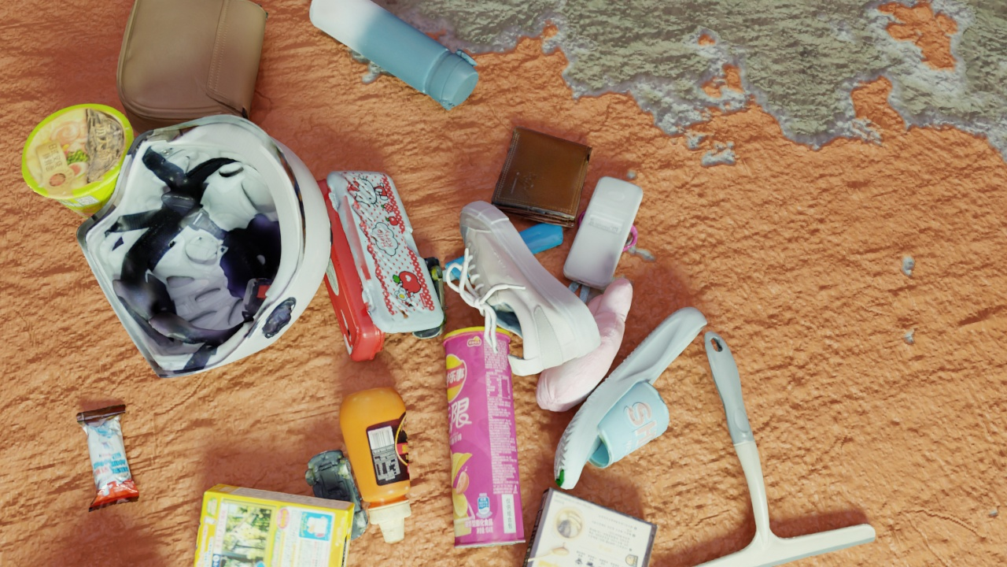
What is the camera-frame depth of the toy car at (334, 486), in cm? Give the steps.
Edges: (319, 453), (360, 536)
True size across the line of sight ≈ 9.1 cm
Size in the image = √((360 − 319)² + (536 − 453)²) = 93 px
Focal length ≈ 720 px
Depth = focal length × true size / size in the image = 720 × 9.1 / 93 = 70.5 cm
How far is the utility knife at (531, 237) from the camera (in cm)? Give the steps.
Edges: (445, 269), (563, 230)
True size across the line of sight ≈ 14.2 cm
Size in the image = √((563 − 445)² + (269 − 230)²) = 124 px
Depth = focal length × true size / size in the image = 720 × 14.2 / 124 = 82.5 cm
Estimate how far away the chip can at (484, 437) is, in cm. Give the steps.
Edges: (475, 327), (489, 546)
True size across the line of sight ≈ 22.1 cm
Size in the image = √((489 − 475)² + (546 − 327)²) = 219 px
Depth = focal length × true size / size in the image = 720 × 22.1 / 219 = 72.7 cm
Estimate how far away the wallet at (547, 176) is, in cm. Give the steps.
Edges: (502, 167), (582, 190)
True size across the line of sight ≈ 9.8 cm
Size in the image = √((582 − 502)² + (190 − 167)²) = 83 px
Depth = focal length × true size / size in the image = 720 × 9.8 / 83 = 85.0 cm
